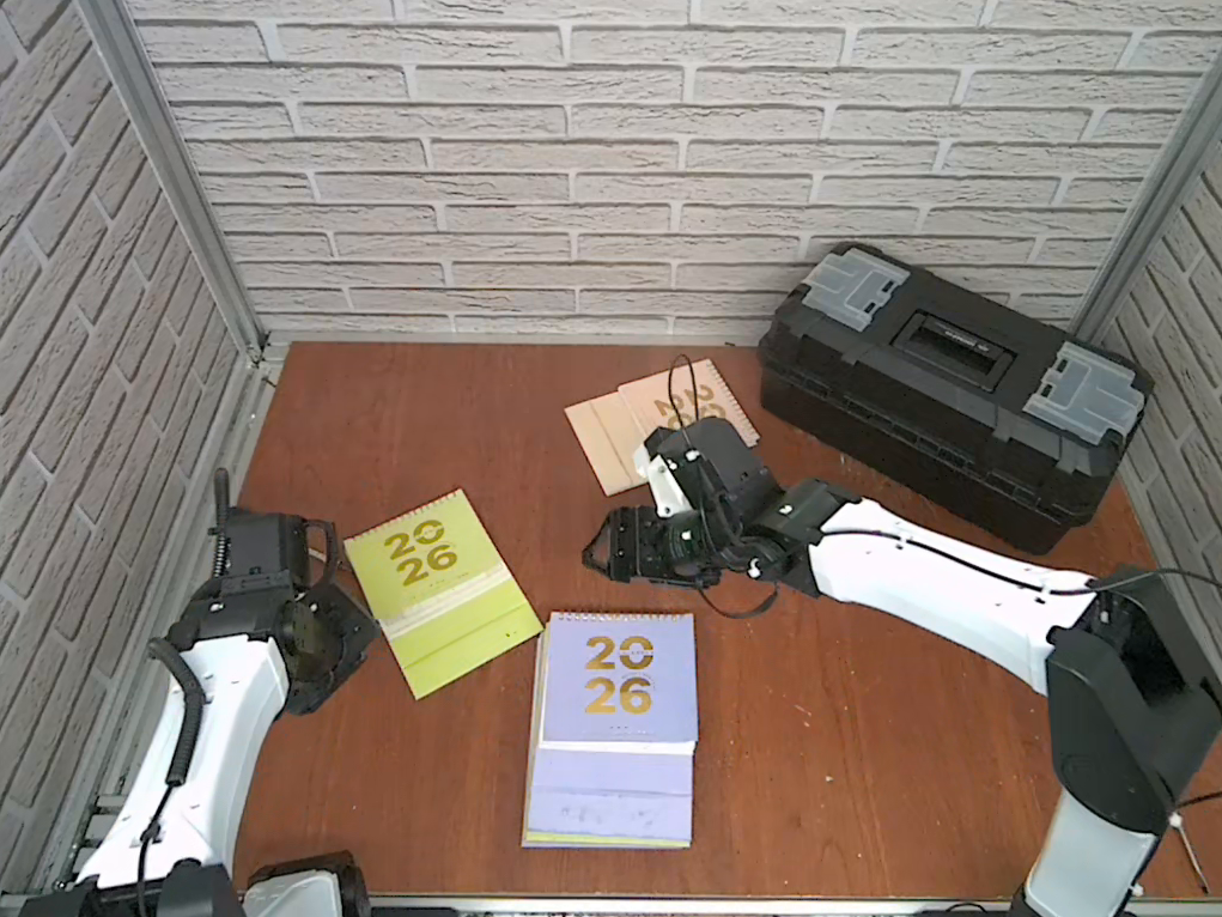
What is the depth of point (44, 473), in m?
0.83
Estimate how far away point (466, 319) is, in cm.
125.0
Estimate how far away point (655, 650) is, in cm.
88.4
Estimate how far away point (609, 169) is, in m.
1.07
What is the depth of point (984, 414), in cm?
93.5
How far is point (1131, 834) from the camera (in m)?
0.50
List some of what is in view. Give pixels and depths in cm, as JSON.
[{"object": "black plastic toolbox", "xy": [1007, 423], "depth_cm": 92.8}]
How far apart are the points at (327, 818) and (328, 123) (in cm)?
75.7
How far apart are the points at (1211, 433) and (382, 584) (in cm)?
96.0
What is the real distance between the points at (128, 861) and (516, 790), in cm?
46.4
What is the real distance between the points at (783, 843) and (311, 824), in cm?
45.0
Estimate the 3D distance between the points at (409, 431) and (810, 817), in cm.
66.1
